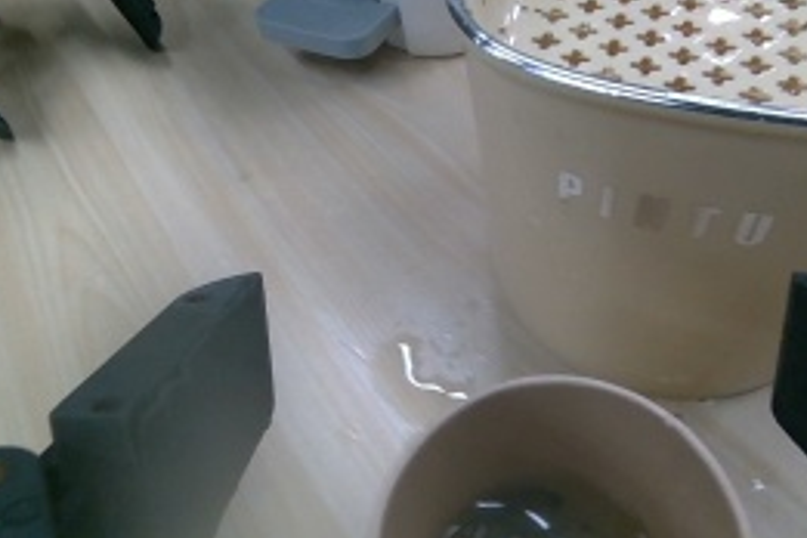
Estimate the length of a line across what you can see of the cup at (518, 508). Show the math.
Real size ≈ 7.1 cm
Endpoints: (384, 508), (740, 508)
Size in the image = 740 - 384 = 356 px
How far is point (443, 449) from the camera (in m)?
0.150
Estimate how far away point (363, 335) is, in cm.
25.6
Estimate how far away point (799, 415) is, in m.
0.092
